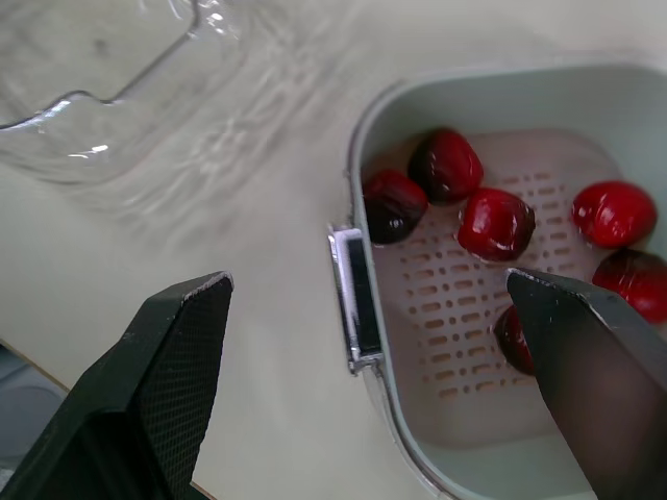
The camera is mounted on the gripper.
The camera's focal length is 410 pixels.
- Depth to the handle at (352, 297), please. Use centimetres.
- 13 cm
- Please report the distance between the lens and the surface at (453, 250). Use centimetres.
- 19 cm
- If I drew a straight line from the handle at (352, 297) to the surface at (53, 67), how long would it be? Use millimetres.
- 199 mm
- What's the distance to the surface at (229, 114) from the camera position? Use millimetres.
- 211 mm
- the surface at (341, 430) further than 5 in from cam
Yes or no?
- yes
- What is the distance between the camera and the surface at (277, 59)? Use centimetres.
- 22 cm
